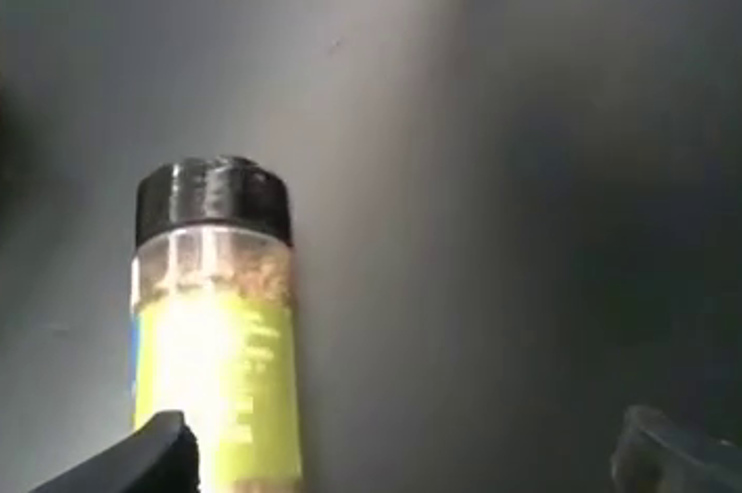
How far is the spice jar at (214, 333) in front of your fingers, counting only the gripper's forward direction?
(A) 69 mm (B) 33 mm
A
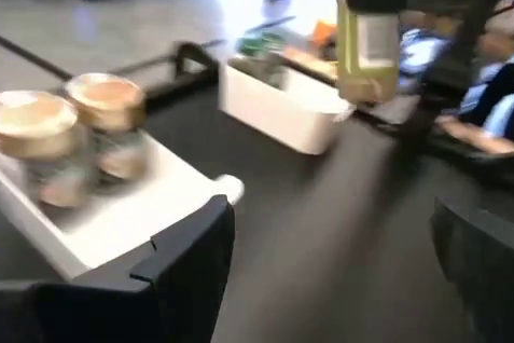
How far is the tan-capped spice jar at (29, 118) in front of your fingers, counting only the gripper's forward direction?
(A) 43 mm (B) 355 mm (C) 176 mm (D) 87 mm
C
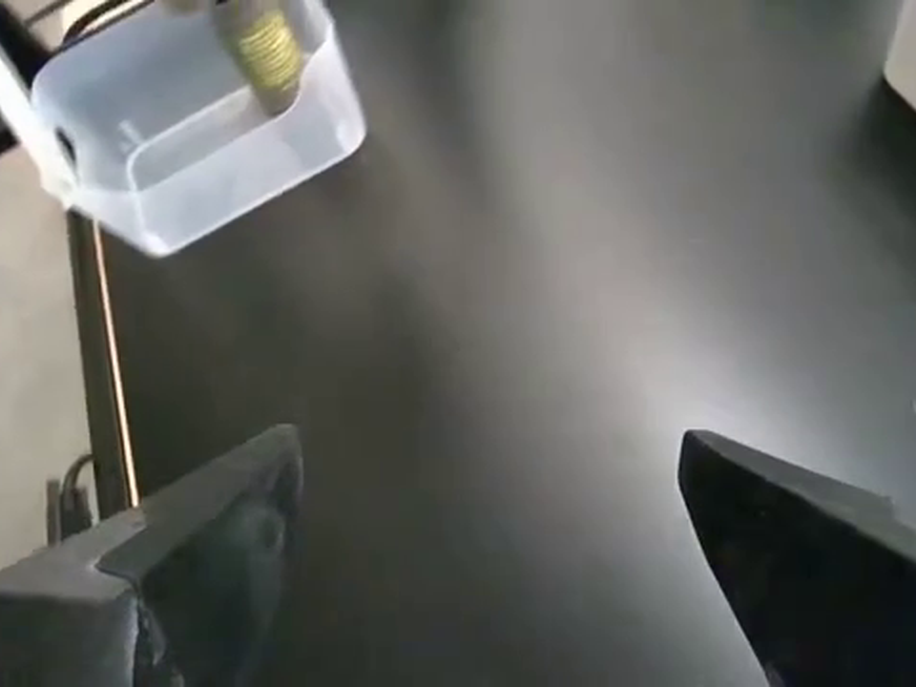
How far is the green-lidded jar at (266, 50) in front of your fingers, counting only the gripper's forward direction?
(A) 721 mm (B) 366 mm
B
